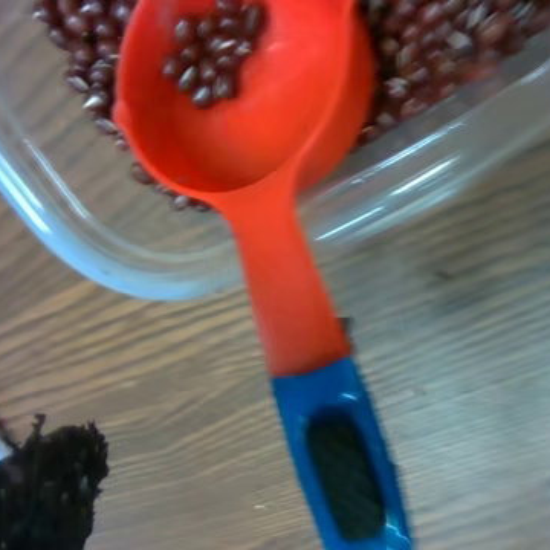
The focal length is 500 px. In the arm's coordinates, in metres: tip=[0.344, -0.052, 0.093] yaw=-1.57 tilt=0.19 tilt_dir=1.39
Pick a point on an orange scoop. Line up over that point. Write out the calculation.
Orange scoop: pixel (236, 153)
Where the gripper would land: (355, 417)
Gap right in the picture ≈ -0.040 m
Gap up in the picture ≈ 0.047 m
Picture right, in the arm's axes = (cos(yaw), sin(yaw)) = (cos(-1.57), sin(-1.57)) = (0.001, -1.000)
Picture up, in the arm's axes = (-sin(yaw), cos(yaw)) = (1.000, 0.001)
Move = gap right × picture right + gap up × picture up = -0.040 × (0.001, -1.000) + 0.047 × (1.000, 0.001) = (0.047, 0.040) m
Goal = tip + move = (0.344, -0.052) + (0.047, 0.040) = (0.391, -0.012) m
Distance to move = √(0.047² + 0.040²) = 0.062 m
Lined up before moving (within 0.02 m)? 0.062 ≥ 0.02, so no
